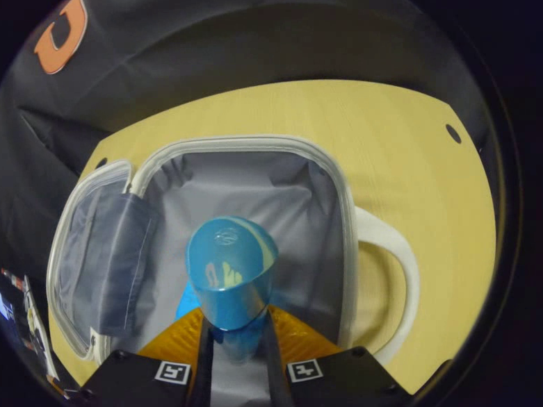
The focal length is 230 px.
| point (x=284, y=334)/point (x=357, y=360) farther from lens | Point (x=284, y=334). |
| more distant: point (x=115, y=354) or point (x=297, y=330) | Point (x=297, y=330). |
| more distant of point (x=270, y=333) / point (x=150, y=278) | Point (x=150, y=278). |
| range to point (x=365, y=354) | 6.5 cm. |
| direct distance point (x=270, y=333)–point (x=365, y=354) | 5.0 cm. |
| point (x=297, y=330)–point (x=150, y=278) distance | 21.8 cm. |
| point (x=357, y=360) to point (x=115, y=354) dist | 9.4 cm. |
